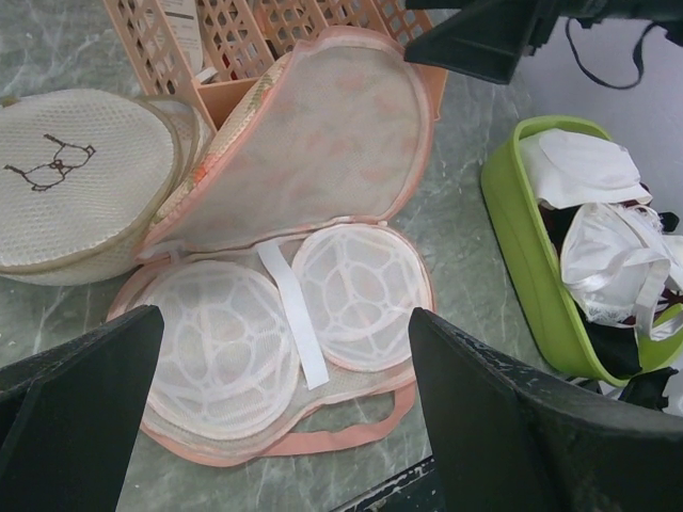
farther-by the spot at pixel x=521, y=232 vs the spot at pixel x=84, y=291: 25.6 cm
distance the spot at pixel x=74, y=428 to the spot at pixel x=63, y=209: 23.6 cm
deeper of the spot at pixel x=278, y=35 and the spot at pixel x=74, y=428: the spot at pixel x=278, y=35
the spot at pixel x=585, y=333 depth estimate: 55.1 cm
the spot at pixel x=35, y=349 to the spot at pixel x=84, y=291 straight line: 5.3 cm
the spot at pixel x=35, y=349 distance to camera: 31.1 cm
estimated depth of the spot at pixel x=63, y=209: 27.9 cm
